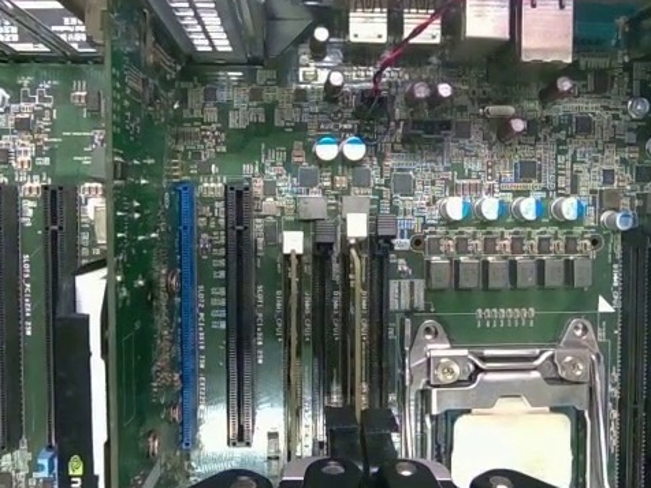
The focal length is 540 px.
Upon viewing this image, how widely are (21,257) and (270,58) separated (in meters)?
0.112

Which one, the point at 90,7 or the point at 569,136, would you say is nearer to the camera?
the point at 90,7

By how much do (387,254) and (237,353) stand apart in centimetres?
6.3

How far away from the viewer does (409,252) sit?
195 millimetres

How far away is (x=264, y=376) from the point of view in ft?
0.639

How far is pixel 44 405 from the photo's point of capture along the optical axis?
7.51 inches

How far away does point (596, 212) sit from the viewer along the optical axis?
7.83 inches

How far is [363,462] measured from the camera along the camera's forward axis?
0.118 metres

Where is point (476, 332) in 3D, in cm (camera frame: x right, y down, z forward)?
(5.5, 3.2, 19.8)

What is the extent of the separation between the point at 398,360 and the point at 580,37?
0.436 ft

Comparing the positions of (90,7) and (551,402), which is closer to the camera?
(90,7)

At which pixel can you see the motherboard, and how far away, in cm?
(148,161), 14.2 cm

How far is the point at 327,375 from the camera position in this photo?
194mm

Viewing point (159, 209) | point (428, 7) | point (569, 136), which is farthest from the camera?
point (569, 136)

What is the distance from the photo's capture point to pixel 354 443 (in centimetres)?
12.8

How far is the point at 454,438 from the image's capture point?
7.62 inches

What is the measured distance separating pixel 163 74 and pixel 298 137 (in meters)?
0.052

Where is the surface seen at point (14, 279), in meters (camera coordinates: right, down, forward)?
(-0.107, 0.012, 0.186)
